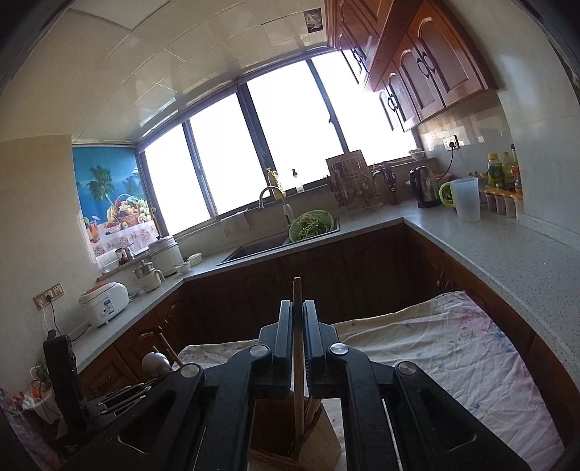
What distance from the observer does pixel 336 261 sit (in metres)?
1.186

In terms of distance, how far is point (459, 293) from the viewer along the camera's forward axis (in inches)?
16.39

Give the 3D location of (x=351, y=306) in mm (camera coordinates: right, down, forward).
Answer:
(331, 342, 1257)

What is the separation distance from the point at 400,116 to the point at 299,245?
105.6cm

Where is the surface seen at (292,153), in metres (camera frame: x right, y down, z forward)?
(-0.017, -0.792, 1.751)

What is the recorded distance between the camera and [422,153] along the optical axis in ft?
4.735

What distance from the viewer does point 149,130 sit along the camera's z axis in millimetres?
1811

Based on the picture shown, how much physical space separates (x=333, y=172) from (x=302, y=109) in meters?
0.740

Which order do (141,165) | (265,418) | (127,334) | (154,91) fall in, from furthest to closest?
(141,165) > (154,91) > (127,334) > (265,418)

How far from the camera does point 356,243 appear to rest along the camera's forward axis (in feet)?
3.729

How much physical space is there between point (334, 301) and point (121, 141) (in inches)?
100.95

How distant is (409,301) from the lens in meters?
1.172

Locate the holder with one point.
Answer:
(294,449)

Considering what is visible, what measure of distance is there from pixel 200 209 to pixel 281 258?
4.081ft

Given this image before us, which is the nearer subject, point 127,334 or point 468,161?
point 127,334

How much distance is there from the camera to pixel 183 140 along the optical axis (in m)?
1.848

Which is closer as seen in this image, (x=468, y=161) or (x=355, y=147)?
(x=468, y=161)

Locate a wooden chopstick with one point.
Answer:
[297,348]

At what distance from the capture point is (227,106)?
67.55 inches
